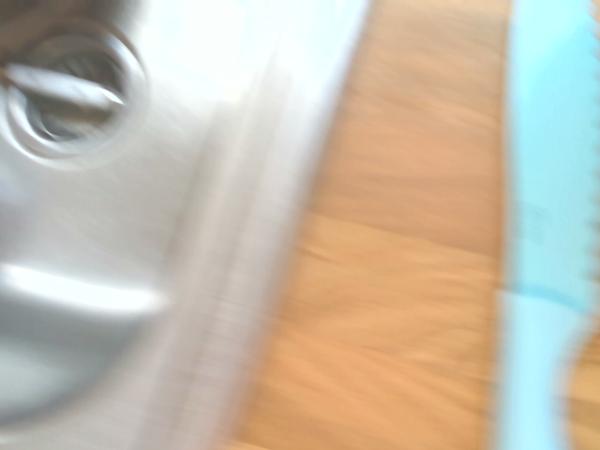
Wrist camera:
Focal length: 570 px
Pixel (522, 164) sits two hundred forty-four millimetres from the camera.
The scene depth at pixel (517, 146) is two hundred forty-four millimetres.
From where the picture was taken, pixel (419, 72) is about two hundred fifty-one millimetres away.
Of pixel (327, 67) and pixel (37, 194), the shallower in depth is pixel (327, 67).
In the real scene, pixel (37, 194) and pixel (517, 146) are separated by three hundred seventy-one millimetres, point to point.
Measured from the camera, the closer of pixel (242, 117) and pixel (164, 218) is pixel (242, 117).
A string stretched from pixel (327, 67) to pixel (419, 72) would measure forty millimetres.
